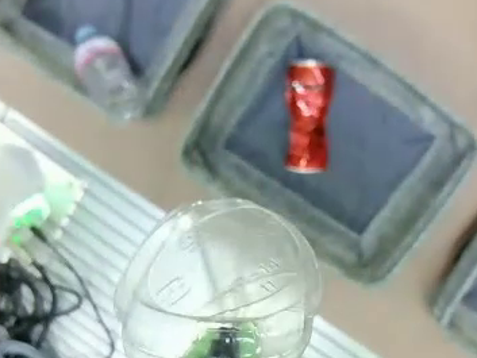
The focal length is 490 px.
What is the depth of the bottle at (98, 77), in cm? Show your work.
Actual size: about 5.6 cm
Endpoints: (82, 86), (127, 63)
Apparent size = sqrt((127 - 82)^2 + (86 - 63)^2) = 51 px
Distance from the camera = focal length * actual size / apparent size = 490 * 5.6 / 51 = 53.8 cm
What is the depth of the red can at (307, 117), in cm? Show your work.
Actual size: about 12.6 cm
Endpoints: (303, 172), (312, 59)
Apparent size = sqrt((312 - 303)^2 + (172 - 59)^2) = 113 px
Distance from the camera = focal length * actual size / apparent size = 490 * 12.6 / 113 = 54.6 cm
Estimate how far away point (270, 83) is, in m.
0.568
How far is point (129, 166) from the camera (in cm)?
64.6
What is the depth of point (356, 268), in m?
0.582
